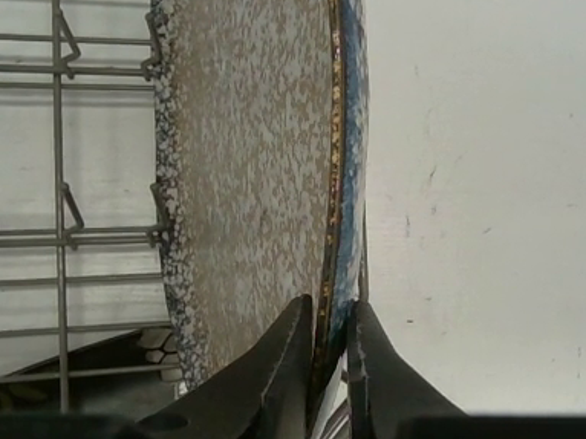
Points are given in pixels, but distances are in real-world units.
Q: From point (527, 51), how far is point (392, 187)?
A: 162 mm
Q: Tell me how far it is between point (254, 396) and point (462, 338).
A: 375 mm
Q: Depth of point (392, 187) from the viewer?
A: 434 mm
